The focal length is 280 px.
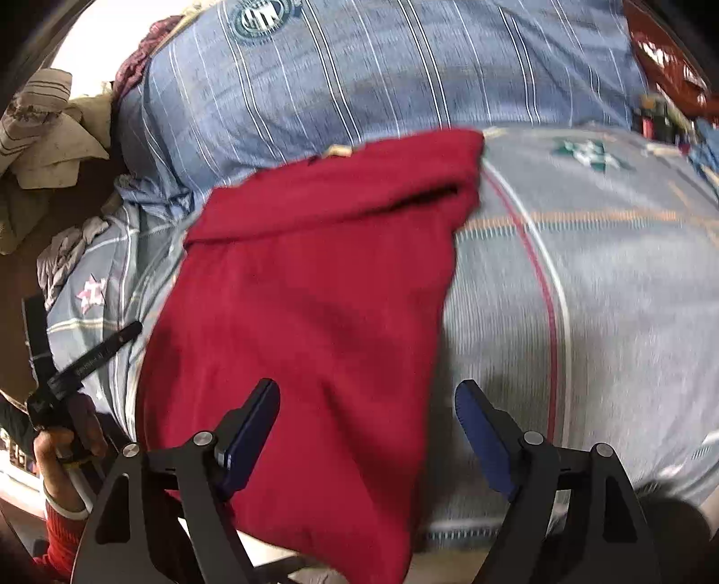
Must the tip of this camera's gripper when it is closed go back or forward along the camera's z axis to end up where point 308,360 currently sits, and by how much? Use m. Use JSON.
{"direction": "forward", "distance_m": 0.032}

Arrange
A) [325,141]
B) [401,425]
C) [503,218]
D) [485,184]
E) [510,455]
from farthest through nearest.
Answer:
[325,141]
[485,184]
[503,218]
[401,425]
[510,455]

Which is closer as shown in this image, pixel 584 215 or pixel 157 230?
pixel 584 215

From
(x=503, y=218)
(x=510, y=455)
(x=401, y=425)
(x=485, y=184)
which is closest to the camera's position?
(x=510, y=455)

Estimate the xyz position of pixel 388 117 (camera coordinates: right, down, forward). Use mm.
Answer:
(43, -312, 379)

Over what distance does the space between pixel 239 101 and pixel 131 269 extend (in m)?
0.391

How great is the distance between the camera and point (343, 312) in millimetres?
175

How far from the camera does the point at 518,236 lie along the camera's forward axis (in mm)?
174

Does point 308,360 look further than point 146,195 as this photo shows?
No

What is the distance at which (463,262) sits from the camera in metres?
0.176

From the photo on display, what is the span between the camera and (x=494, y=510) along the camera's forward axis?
0.109 m

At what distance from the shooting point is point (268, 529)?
0.136 meters

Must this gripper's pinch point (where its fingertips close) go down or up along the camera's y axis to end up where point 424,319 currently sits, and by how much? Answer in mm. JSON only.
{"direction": "up", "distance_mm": 29}

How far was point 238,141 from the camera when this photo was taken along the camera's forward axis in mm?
429

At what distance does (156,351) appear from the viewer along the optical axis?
262mm

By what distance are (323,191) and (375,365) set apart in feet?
0.632

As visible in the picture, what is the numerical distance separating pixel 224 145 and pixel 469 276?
21.02 inches

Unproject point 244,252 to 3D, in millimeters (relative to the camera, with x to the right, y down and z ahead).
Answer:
(-127, -58, 275)

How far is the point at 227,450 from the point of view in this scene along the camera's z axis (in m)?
0.066

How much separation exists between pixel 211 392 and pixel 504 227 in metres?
0.269

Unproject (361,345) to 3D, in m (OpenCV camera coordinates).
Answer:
(-0.001, 0.022, 0.156)

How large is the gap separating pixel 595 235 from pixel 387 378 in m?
0.186

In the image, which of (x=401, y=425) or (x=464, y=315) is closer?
(x=401, y=425)

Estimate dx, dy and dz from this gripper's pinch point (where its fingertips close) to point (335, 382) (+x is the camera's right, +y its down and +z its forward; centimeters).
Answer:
(-1.6, 0.5, 1.8)

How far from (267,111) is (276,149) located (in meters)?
0.081

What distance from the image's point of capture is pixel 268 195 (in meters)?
0.302

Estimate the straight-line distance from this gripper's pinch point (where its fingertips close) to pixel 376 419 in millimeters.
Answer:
21
